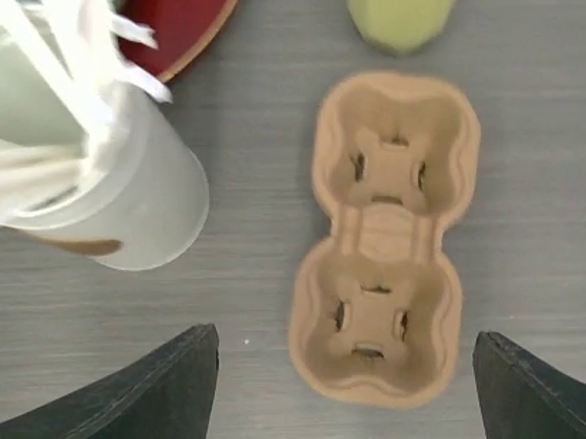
The fingertips would draw even with the straw seen at (24, 29) after a forward move of 7.1 in.
Relative to the end effector, the straw seen at (24, 29) falls on the left.
